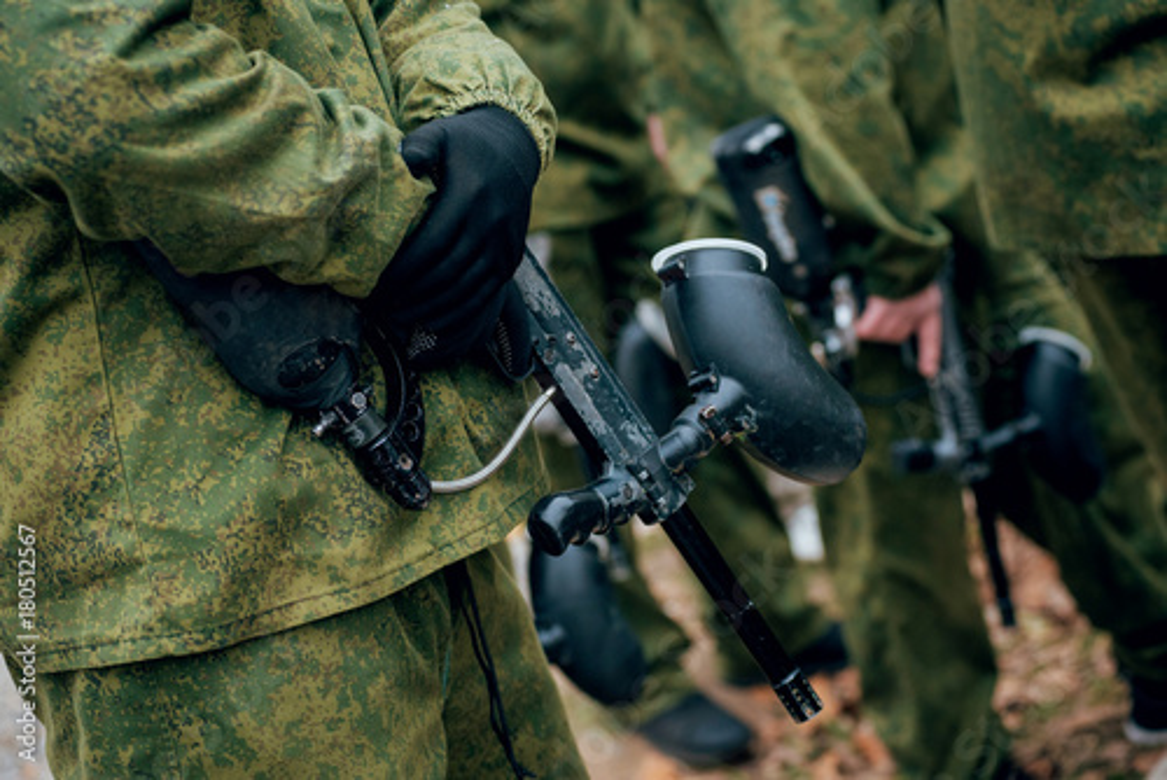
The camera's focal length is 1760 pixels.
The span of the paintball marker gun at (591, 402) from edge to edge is 0.23 metres.
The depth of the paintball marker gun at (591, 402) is 1.30 metres.
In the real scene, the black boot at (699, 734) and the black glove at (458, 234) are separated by 1.17 metres, point to point.
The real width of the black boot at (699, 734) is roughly 0.09 metres.
